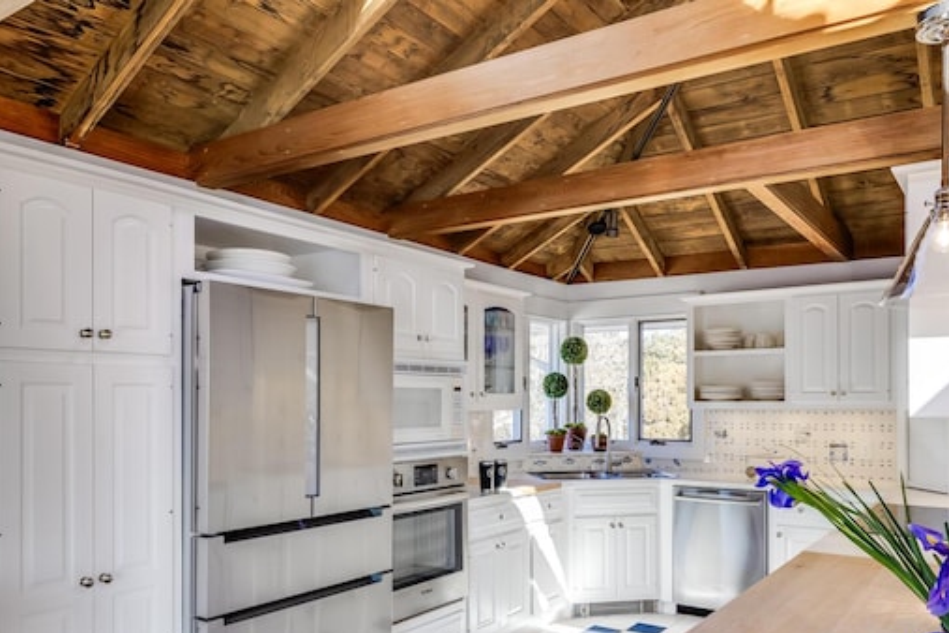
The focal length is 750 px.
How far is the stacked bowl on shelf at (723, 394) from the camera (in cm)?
538.7
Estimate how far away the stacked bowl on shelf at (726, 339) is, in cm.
536.3
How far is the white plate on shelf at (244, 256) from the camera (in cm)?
307.0
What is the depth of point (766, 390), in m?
5.262
